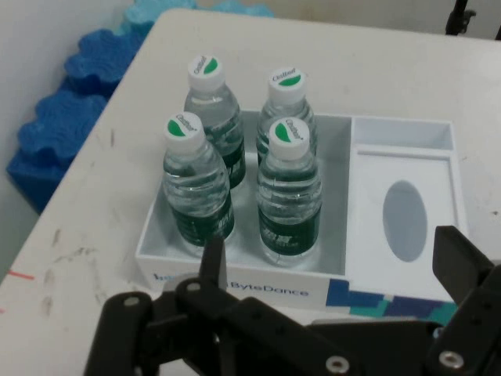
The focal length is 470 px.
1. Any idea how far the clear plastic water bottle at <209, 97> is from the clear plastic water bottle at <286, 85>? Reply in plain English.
Straight-line distance, the clear plastic water bottle at <209, 97> to the clear plastic water bottle at <286, 85>: 72 mm.
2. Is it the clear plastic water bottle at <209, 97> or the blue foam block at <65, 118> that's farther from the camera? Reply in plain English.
Between the clear plastic water bottle at <209, 97> and the blue foam block at <65, 118>, the greater distance from the camera belongs to the blue foam block.
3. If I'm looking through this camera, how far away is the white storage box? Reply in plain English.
The camera is separated from the white storage box by 468 mm.
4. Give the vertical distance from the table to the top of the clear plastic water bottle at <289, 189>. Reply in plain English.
The top of the clear plastic water bottle at <289, 189> is 190 mm above the table.
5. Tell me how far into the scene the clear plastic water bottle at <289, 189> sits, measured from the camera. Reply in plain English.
The depth of the clear plastic water bottle at <289, 189> is 391 mm.
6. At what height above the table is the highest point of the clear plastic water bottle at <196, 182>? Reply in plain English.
Measured up from the table, the highest point of the clear plastic water bottle at <196, 182> is at 190 mm.
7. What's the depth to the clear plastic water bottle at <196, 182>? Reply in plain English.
The clear plastic water bottle at <196, 182> is at a depth of 401 mm.
